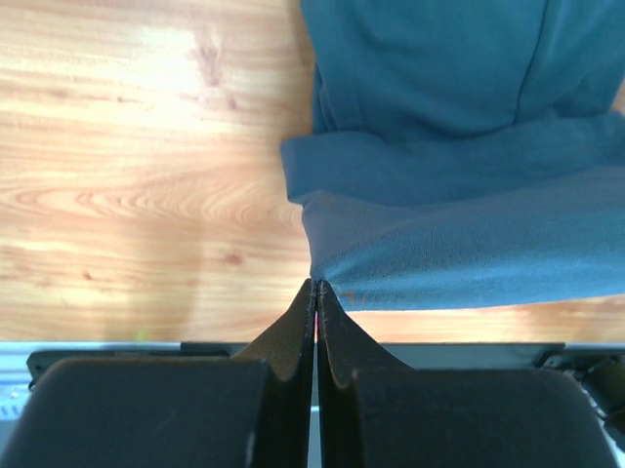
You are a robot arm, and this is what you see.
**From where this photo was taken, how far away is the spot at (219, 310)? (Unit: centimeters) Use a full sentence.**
The depth of the spot at (219, 310) is 38.8 centimeters.

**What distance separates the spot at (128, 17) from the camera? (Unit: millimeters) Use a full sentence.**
The spot at (128, 17) sits 235 millimeters from the camera.

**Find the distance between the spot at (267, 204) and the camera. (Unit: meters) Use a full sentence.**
The spot at (267, 204) is at a depth of 0.325 meters.

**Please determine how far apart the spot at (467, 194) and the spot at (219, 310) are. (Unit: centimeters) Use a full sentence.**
The vector from the spot at (467, 194) to the spot at (219, 310) has a length of 26.0 centimeters.

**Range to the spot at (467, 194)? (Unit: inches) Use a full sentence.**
The distance from the camera to the spot at (467, 194) is 11.1 inches.

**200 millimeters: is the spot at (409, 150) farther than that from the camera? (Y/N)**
Y

